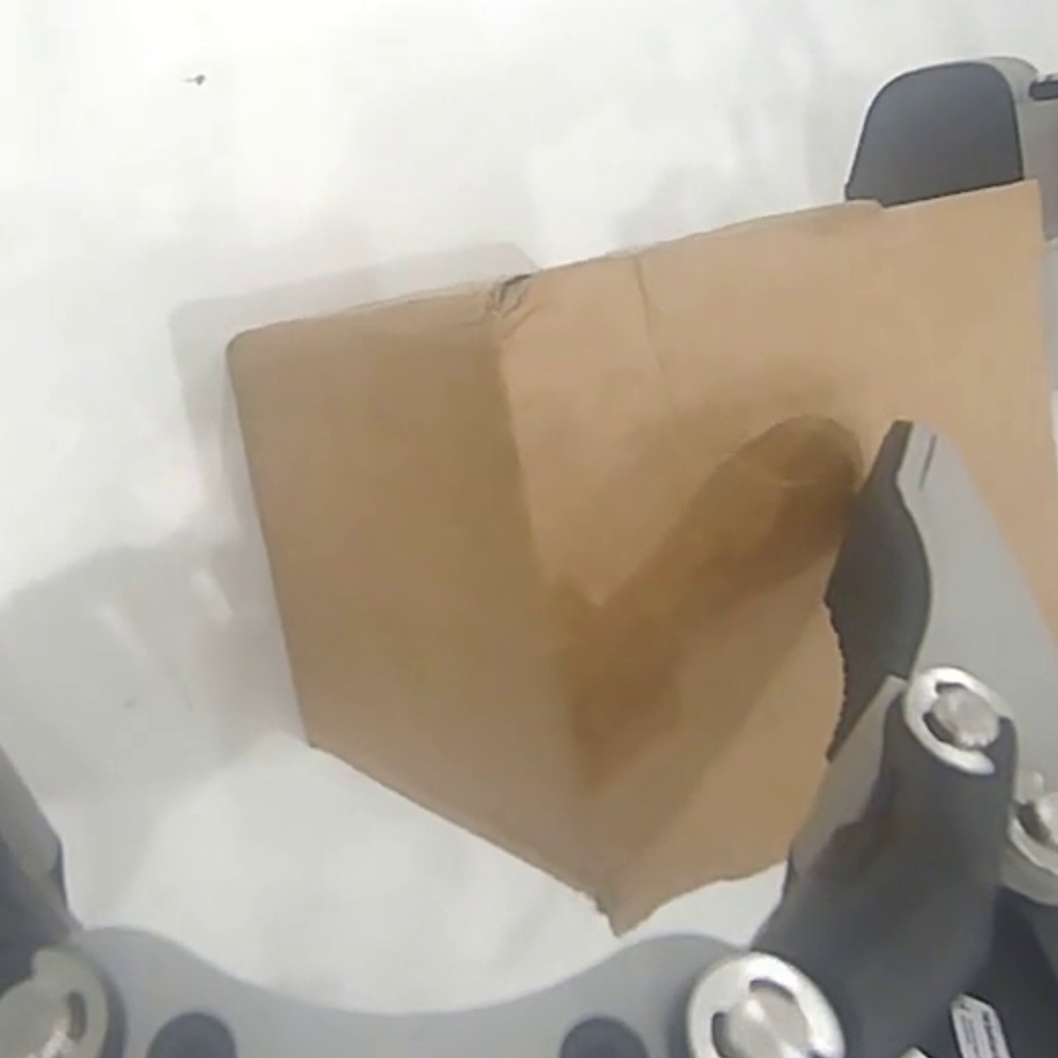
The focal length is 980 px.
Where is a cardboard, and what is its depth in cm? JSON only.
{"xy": [554, 511], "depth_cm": 10.8}
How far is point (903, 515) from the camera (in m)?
0.106
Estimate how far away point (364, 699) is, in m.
0.153
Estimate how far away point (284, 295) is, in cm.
18.4
